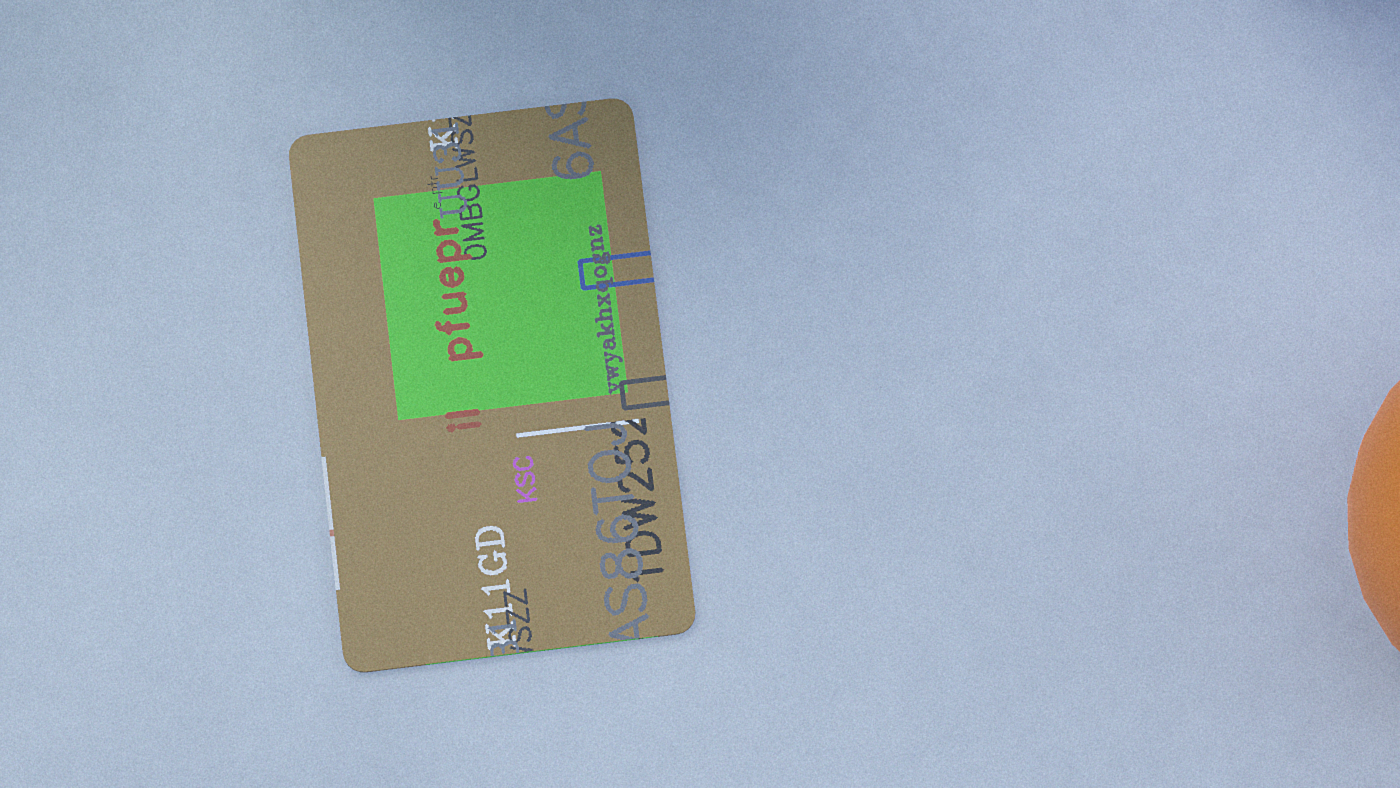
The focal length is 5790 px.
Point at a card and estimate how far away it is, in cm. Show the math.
Pixel: (490, 386)
Endpoints: (457, 117), (521, 653)
Apparent size = sqrt((521 - 457)**2 + (653 - 117)**2) = 540 px
Physical size ~ 8.6 cm
Distance = focal length * physical size / apparent size = 5790 * 8.6 / 540 = 92.2 cm
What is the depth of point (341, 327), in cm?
89.3
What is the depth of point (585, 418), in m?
0.89
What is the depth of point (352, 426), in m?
0.89
